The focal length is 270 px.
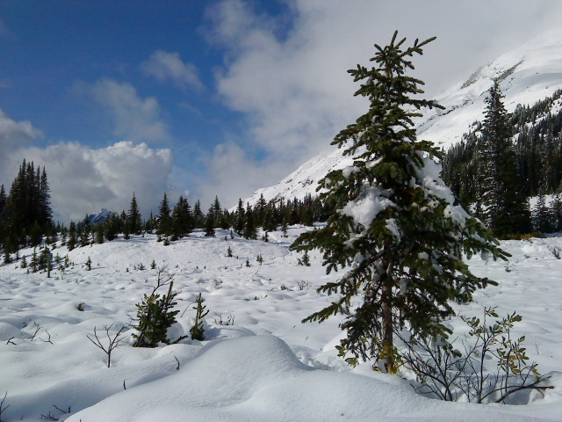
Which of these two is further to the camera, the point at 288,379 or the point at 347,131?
the point at 347,131

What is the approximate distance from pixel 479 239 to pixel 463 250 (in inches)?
19.3

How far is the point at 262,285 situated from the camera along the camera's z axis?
1141cm

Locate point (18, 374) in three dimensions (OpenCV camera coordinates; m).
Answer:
(-2.94, 1.84, 3.03)

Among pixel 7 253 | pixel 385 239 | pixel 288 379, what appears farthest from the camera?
pixel 7 253

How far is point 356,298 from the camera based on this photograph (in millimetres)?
8234

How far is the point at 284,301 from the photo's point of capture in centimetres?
849

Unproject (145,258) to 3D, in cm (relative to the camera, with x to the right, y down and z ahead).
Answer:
(-1335, 471, 2662)

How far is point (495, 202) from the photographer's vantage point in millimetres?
22750

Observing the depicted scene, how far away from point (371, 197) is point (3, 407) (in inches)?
166

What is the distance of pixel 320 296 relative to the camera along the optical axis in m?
9.34

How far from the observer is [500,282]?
928 cm

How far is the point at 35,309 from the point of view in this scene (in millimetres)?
6434

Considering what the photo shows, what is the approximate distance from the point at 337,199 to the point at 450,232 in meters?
1.37

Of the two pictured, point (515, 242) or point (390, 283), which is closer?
point (390, 283)

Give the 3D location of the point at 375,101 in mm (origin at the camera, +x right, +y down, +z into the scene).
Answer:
(1295, -1500, 3713)

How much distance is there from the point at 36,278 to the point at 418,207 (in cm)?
1795

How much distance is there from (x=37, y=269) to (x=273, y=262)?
17.8 meters

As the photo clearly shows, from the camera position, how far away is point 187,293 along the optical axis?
9.12 metres

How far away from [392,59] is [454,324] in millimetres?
5129

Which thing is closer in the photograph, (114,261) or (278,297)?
(278,297)

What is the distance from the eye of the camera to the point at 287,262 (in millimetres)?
19547

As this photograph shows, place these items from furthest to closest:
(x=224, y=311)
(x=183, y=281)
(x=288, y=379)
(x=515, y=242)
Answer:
1. (x=515, y=242)
2. (x=183, y=281)
3. (x=224, y=311)
4. (x=288, y=379)
